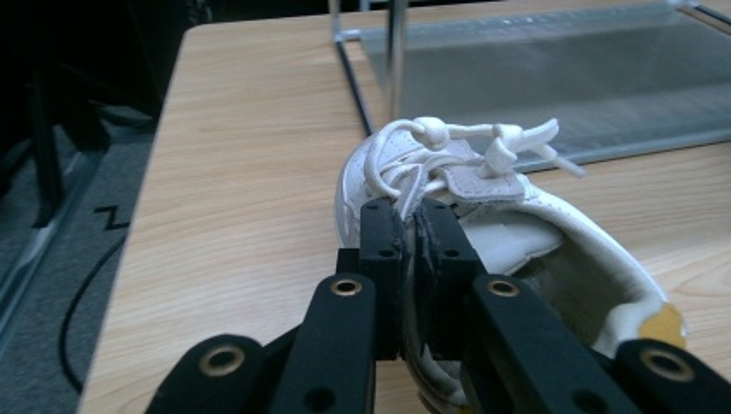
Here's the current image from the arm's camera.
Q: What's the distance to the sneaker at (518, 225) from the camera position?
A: Maybe 138 millimeters.
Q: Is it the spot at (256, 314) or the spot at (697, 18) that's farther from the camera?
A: The spot at (697, 18) is further away.
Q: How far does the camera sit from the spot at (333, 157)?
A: Estimated at 299 millimeters.
